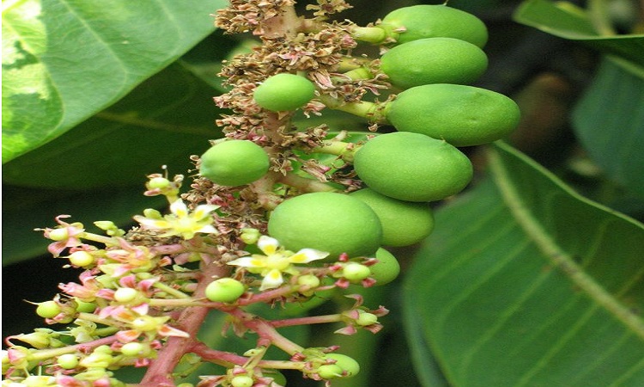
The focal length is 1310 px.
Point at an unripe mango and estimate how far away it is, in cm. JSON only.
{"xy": [453, 113], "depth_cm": 13.3}
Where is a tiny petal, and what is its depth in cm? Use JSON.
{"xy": [307, 255], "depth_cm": 12.1}
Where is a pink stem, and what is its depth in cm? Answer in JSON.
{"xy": [306, 321], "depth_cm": 12.8}
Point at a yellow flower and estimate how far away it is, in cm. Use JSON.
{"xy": [276, 261], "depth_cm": 12.2}
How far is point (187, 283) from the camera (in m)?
0.13
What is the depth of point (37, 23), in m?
0.16
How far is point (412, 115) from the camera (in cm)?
13.5
